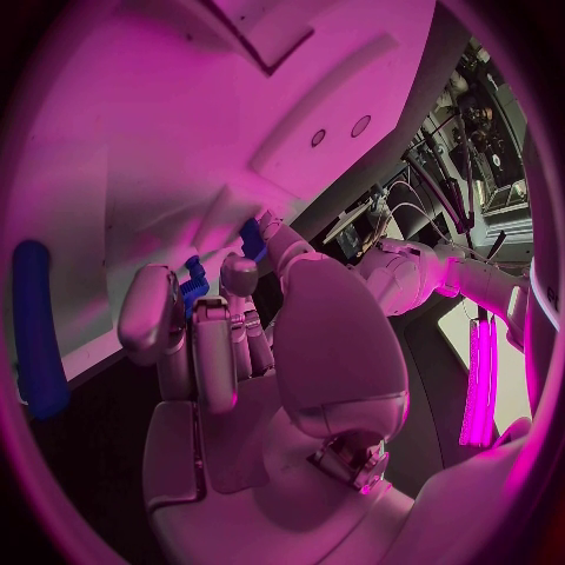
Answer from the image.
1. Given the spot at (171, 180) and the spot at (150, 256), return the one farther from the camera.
spot at (150, 256)
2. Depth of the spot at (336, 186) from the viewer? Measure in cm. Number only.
23.6
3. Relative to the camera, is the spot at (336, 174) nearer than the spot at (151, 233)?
No.
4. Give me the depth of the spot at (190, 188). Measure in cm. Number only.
6.9
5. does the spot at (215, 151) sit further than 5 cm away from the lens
Yes.
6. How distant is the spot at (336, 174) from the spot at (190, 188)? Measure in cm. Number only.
17.3
